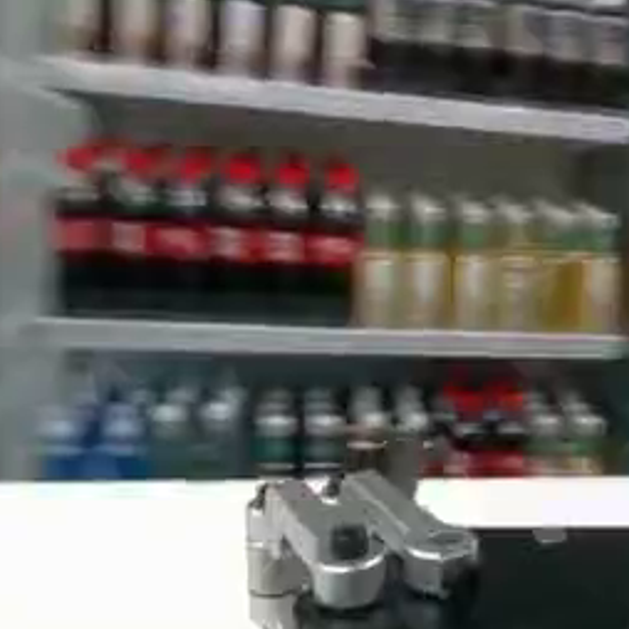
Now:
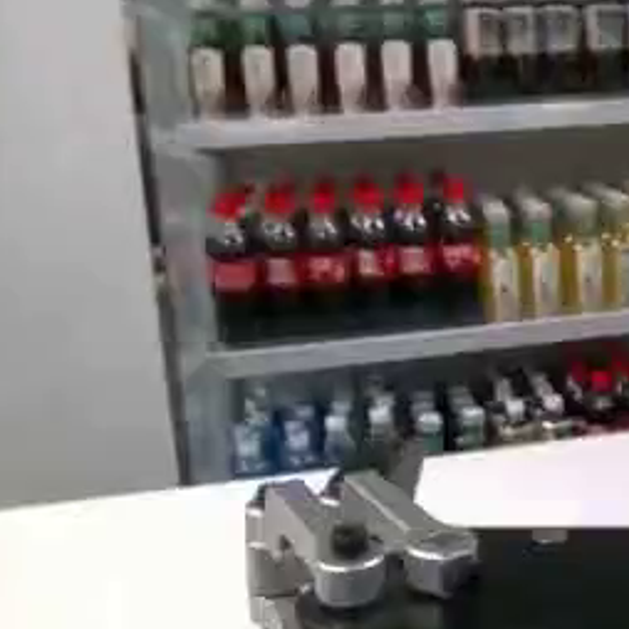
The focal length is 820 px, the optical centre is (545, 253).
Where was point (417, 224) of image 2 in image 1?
[297, 208]
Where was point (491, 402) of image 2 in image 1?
[348, 411]
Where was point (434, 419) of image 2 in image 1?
[283, 423]
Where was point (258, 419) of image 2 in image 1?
[85, 398]
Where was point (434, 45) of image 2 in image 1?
[339, 19]
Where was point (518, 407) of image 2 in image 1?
[378, 421]
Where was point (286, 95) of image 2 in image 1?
[165, 45]
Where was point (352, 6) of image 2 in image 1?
out of view
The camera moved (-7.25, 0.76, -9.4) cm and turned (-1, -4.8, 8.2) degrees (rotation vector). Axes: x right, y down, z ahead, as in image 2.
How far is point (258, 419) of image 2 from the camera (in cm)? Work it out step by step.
Same point in image 1: (85, 398)
Lens distortion: small
Corrected for the turn = (85, 398) rotated by (1, 4.8, -8.2) degrees = (195, 434)
Disparity in x = 195 - 258 = -63 px
Pixels from centre = 195 - 545 = -350 px
Depth = (focal length × move right - pixels from centre × move ahead) / disparity = (820 × (-7.25) - (-350) × (-9.4)) / (-63) = (-5945 - 3290) / (-63) = -9235 / (-63) = 146.6 cm
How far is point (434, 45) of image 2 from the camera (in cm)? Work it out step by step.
Same point in image 1: (339, 19)
Lens distortion: small
Corrected for the turn = (339, 19) rotated by (1, 4.8, -8.2) degrees = (378, 35)
Disparity in x = 378 - 434 = -56 px
Pixels from centre = 378 - 545 = -167 px
Depth = (focal length × move right - pixels from centre × move ahead) / disparity = (820 × (-7.25) - (-167) × (-9.4)) / (-56) = (-5945 - 1569.8) / (-56) = -7514.8 / (-56) = 134.2 cm
